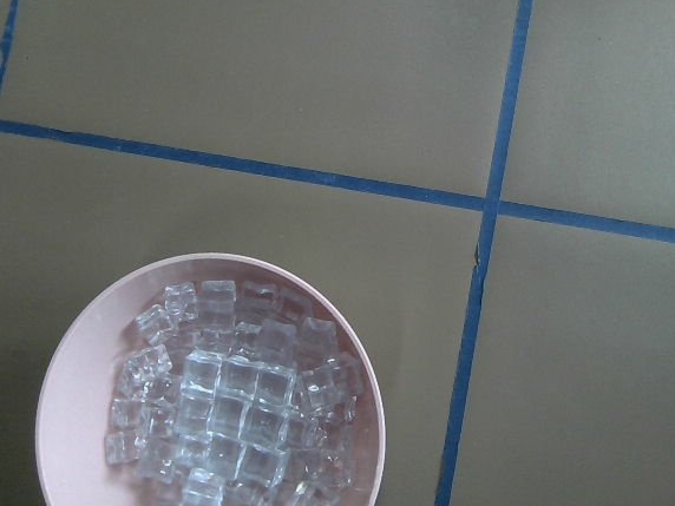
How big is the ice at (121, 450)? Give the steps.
True size: about 2.0 cm
Endpoints: (120, 430), (123, 462)
Apparent size = sqrt((123 - 120)^2 + (462 - 430)^2) = 32 px
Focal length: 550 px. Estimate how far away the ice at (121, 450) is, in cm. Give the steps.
Depth = focal length * true size / apparent size = 550 * 2.0 / 32 = 34.4 cm
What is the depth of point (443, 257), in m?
0.40
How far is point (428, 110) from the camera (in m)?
0.41
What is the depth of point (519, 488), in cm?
38.2
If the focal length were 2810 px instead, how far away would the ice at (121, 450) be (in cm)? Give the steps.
Depth = focal length * true size / apparent size = 2810 * 2.0 / 32 = 175.6 cm
